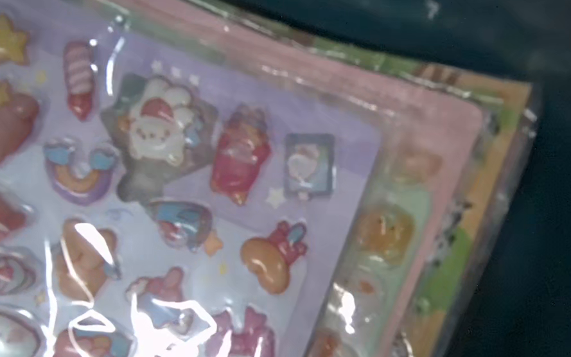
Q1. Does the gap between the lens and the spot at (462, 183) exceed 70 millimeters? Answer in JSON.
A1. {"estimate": true}

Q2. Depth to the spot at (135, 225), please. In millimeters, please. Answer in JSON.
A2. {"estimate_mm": 97}

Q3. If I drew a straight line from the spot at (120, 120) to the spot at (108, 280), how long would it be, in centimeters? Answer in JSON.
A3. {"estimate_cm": 3.3}

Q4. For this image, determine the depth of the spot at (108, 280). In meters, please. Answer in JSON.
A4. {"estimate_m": 0.096}

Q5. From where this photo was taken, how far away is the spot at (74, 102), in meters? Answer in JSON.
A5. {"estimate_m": 0.098}

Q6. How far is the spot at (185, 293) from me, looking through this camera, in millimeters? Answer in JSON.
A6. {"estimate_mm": 95}

